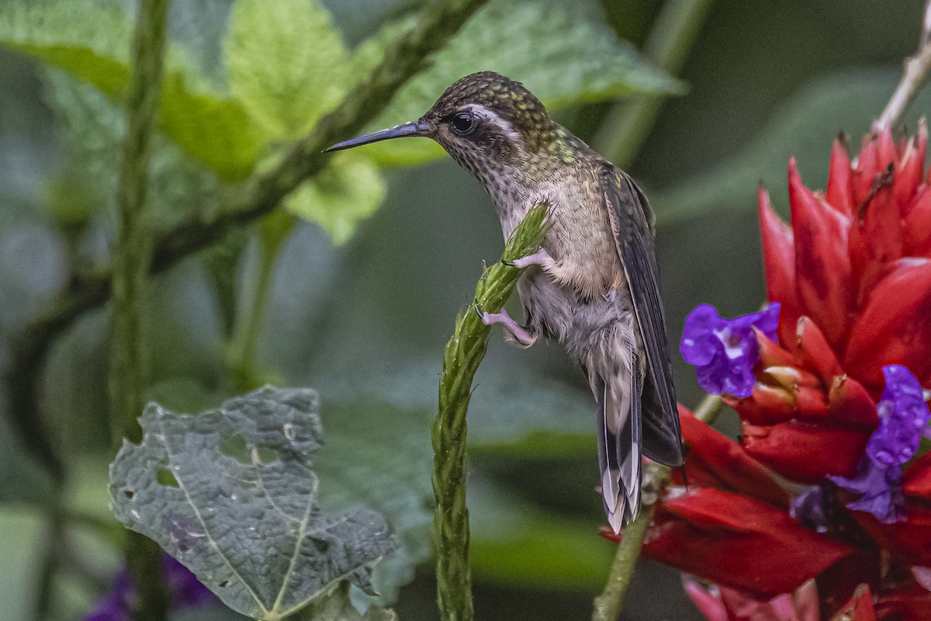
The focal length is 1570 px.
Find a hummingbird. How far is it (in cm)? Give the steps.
Pixel: (572, 265)
Edges: (479, 75), (666, 463)
Span in pixels = √((666 − 479)² + (463 − 75)²) = 431 px
Real span ≈ 7.2 cm
Depth = focal length × real span ÷ span in pixels = 1570 × 7.2 ÷ 431 = 26.2 cm
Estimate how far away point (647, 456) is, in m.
0.234
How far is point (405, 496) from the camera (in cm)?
27.2
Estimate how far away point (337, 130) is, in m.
0.247
